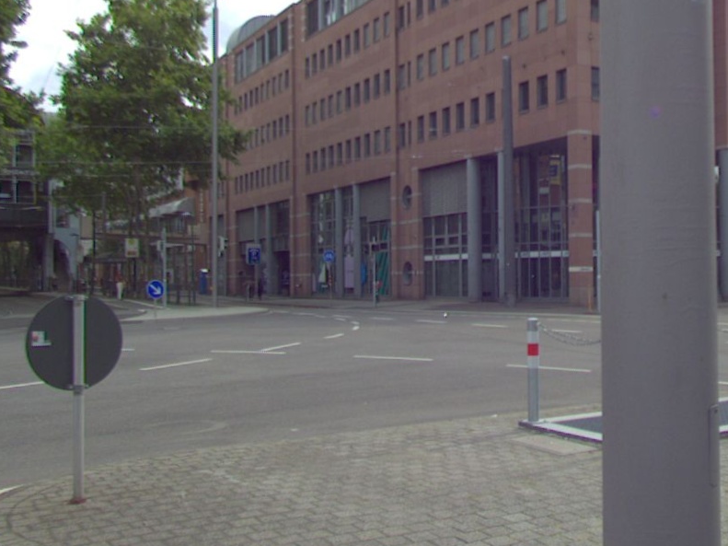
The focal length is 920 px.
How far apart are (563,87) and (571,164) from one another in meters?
3.06

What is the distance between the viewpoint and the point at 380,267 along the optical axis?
53423 mm

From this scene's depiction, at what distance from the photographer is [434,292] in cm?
4750

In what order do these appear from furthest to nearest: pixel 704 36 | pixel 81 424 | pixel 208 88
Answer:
pixel 208 88 > pixel 81 424 > pixel 704 36

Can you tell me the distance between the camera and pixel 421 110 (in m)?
47.8

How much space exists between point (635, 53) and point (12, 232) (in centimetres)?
7949

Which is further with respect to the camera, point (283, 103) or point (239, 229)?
point (239, 229)

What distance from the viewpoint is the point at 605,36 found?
338 cm

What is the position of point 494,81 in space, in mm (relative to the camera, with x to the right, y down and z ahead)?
(5940, -8426, 41105)

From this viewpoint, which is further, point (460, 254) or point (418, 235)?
point (418, 235)

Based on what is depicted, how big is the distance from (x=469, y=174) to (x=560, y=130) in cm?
753

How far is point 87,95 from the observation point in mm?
52117

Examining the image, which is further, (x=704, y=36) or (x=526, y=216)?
(x=526, y=216)

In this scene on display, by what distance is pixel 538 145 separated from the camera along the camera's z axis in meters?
39.2

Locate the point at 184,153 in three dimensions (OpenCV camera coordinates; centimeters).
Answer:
(-924, -614, 5057)

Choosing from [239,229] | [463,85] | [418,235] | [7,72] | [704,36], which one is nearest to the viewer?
[704,36]

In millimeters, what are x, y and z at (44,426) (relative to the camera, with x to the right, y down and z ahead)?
(-3290, 1566, 10336)

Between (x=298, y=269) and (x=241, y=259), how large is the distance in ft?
47.9

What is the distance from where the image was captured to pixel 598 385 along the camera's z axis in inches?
472

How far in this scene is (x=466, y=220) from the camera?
44.4m

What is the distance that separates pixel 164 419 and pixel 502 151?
32.2 metres

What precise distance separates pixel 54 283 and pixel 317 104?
1091 inches

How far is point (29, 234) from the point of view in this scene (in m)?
78.1
